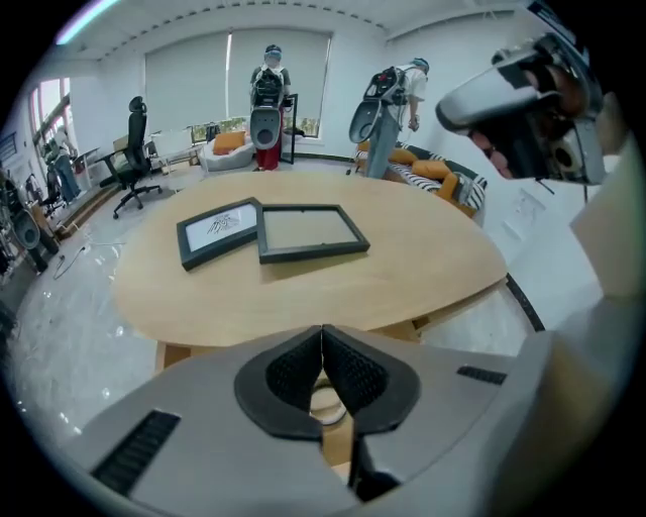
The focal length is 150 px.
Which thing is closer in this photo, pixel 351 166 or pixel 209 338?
pixel 209 338

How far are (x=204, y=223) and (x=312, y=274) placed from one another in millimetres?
197

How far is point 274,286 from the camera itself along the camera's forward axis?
6.48 inches

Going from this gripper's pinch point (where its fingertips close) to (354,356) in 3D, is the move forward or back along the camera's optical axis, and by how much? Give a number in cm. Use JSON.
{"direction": "back", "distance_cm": 3.5}

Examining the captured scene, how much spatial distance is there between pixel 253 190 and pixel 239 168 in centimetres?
215.2

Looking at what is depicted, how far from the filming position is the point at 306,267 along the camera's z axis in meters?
0.190

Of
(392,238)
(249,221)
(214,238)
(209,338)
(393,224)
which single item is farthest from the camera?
(393,224)

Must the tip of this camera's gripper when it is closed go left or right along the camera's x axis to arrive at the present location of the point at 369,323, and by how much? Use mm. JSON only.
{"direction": "right", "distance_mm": 43}

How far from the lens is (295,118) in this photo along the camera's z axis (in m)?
1.655

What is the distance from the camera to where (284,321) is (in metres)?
0.138

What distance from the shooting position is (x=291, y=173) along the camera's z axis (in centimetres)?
44.8

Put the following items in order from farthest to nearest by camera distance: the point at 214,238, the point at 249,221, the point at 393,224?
the point at 393,224 > the point at 249,221 > the point at 214,238

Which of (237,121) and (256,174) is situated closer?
(256,174)

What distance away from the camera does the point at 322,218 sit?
0.808ft

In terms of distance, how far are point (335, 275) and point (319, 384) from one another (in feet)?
0.521

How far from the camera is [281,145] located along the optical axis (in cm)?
214.6

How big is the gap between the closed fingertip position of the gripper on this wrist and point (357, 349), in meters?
0.038

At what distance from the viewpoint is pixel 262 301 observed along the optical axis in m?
0.150

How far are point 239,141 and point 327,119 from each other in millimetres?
1630

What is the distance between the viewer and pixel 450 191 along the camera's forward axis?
0.886 meters

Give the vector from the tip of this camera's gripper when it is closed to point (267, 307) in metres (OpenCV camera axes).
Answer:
(-0.062, 0.002, 0.036)

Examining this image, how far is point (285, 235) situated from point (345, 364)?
164 mm

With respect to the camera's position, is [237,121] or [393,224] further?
[237,121]

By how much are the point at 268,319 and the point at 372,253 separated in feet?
0.550

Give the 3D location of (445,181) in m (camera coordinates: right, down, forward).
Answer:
(0.936, -0.543, 0.888)

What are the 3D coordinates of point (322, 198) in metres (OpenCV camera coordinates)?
(0.004, -0.127, 0.338)

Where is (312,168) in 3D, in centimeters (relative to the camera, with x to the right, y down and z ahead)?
(-12.8, -130.6, 214.5)
